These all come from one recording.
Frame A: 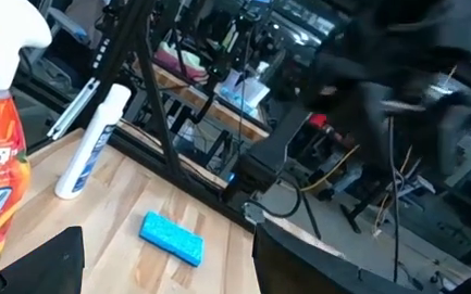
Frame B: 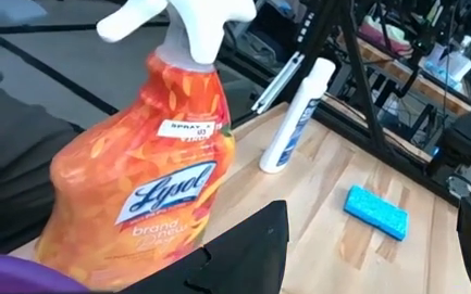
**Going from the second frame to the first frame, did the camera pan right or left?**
Right

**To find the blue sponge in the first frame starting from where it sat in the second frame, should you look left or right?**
Left

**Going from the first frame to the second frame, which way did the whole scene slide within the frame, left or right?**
Right

